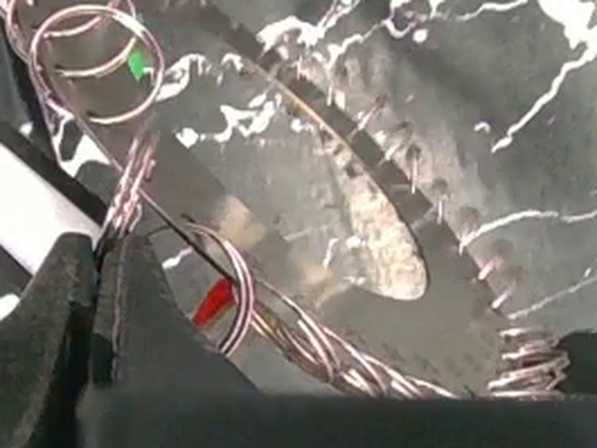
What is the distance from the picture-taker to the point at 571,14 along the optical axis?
309 mm

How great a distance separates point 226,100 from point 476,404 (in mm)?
317

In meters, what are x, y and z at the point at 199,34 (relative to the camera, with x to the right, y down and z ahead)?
(-0.036, -0.068, 0.346)

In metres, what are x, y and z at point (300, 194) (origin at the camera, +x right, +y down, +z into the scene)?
(0.000, -0.011, 0.346)

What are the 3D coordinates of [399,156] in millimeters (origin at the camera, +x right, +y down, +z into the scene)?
(33, -23, 333)

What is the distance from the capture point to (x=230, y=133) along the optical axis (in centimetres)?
35.0

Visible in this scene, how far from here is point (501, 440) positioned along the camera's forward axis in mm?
35

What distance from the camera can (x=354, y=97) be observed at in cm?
33.4

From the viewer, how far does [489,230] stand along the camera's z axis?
33.0 centimetres

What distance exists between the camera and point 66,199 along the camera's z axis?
0.522 ft

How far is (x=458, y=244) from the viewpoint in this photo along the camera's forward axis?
1.094 ft

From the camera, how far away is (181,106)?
353mm

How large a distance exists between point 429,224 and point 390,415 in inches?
11.91

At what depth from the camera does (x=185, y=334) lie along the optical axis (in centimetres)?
10.0
